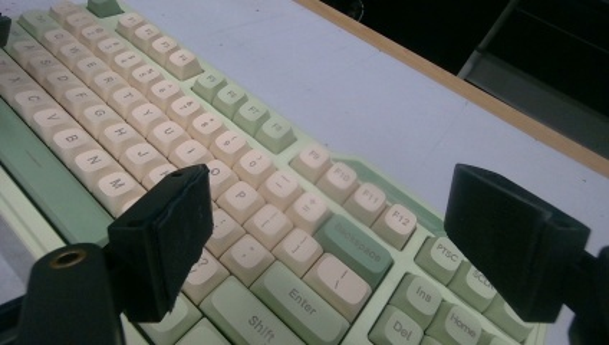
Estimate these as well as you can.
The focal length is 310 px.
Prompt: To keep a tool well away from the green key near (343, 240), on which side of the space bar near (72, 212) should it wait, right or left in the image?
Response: Left

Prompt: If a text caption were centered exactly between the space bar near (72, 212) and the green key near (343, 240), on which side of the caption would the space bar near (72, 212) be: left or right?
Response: Left

